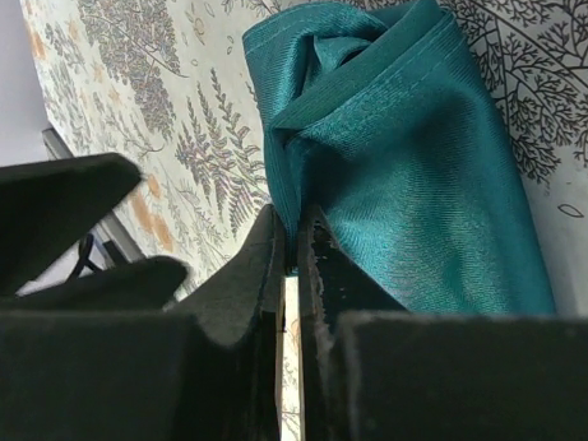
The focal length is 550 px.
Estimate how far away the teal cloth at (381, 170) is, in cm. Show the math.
Physical size ~ 5.6 cm
Edges: (273, 200), (507, 136)
Size in the image = sqrt((507 - 273)**2 + (200 - 136)**2) = 243 px
Distance = focal length * physical size / size in the image = 550 * 5.6 / 243 = 12.7 cm
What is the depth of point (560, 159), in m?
0.12
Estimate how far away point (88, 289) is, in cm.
13.3
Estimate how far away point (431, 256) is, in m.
0.14
